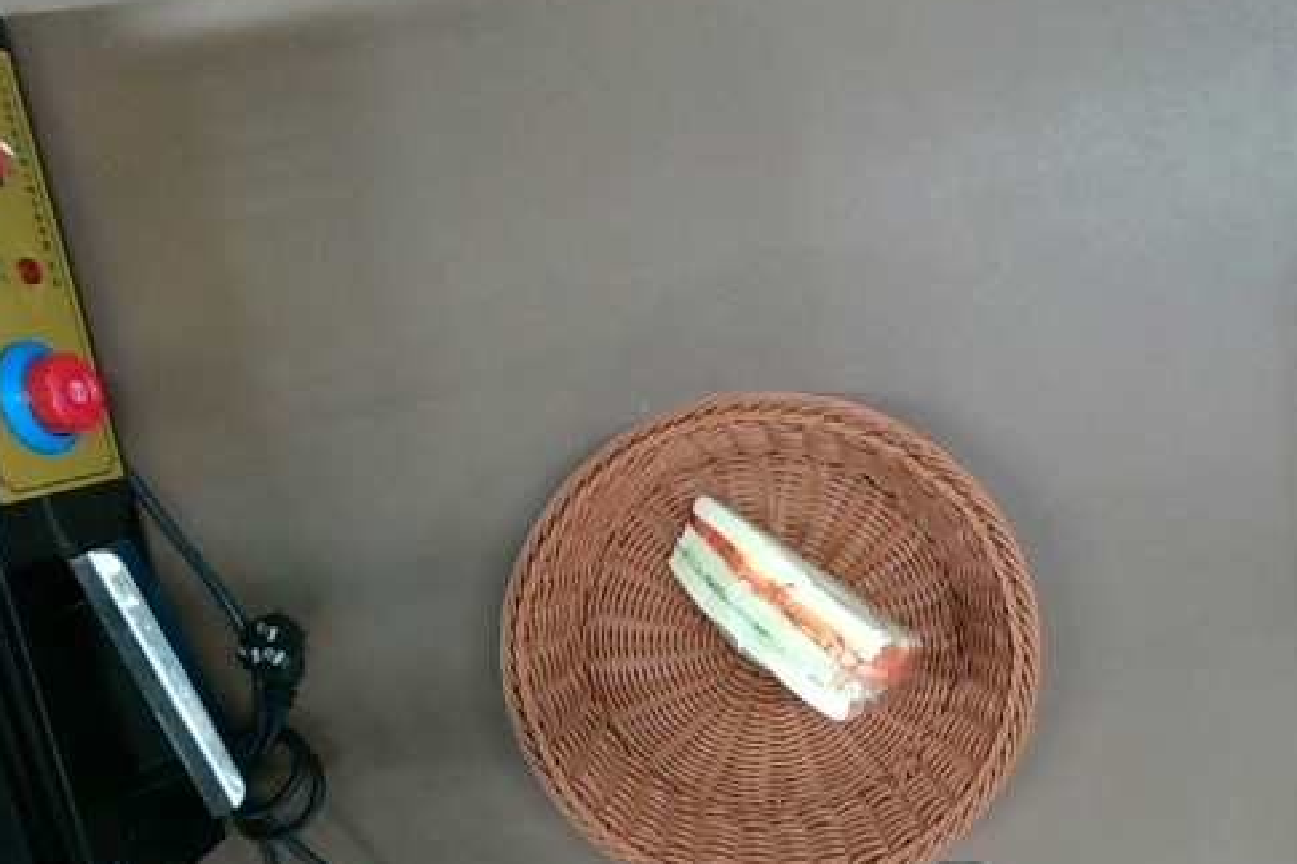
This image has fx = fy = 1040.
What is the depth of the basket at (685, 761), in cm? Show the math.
Physical size ≈ 29.1 cm
Opposite edges: (501, 650), (1038, 650)
Size in pixels = 1038 − 501 = 537 px
Distance = focal length × physical size / size in pixels = 1040 × 29.1 / 537 = 56.4 cm
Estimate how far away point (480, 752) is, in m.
0.635
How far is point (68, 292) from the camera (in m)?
0.567
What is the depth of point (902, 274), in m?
0.573
